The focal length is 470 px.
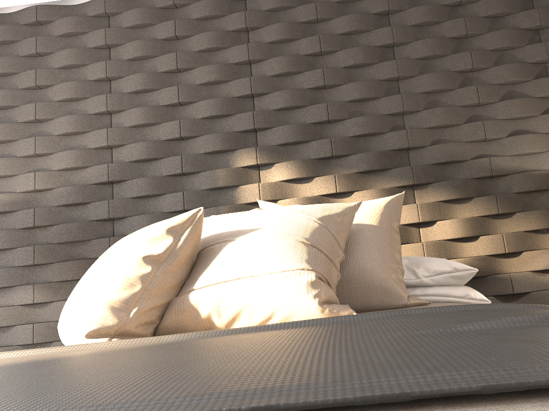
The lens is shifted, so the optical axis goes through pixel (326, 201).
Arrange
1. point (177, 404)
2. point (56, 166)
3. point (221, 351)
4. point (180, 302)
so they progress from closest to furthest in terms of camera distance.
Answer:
1. point (177, 404)
2. point (221, 351)
3. point (180, 302)
4. point (56, 166)

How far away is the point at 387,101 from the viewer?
8.27 feet

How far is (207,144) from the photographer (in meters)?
2.52

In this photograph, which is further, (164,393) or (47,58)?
(47,58)

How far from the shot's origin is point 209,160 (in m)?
2.53

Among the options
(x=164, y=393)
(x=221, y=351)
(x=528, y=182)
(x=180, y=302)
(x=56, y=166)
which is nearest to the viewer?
(x=164, y=393)

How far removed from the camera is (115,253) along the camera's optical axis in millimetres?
1367

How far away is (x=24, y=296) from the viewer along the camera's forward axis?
7.93ft

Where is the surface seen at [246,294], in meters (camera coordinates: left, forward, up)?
(0.22, 1.31, -0.26)

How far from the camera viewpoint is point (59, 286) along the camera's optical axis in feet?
8.00

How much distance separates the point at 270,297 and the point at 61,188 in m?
1.78

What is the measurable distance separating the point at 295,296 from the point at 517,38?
6.65ft

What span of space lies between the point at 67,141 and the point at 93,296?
5.41 ft

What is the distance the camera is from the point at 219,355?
71cm

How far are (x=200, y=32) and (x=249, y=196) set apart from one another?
1000 mm

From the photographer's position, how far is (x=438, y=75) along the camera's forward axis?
252 cm

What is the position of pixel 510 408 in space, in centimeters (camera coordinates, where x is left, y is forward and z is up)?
(-17, 43, -19)

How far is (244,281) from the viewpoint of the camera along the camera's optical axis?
1.32m

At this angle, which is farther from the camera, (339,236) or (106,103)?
(106,103)

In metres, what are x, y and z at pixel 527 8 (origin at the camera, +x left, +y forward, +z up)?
(-1.12, 2.61, 1.06)

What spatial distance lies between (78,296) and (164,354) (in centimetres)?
68

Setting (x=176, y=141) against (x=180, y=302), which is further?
(x=176, y=141)

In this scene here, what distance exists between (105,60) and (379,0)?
1585 mm
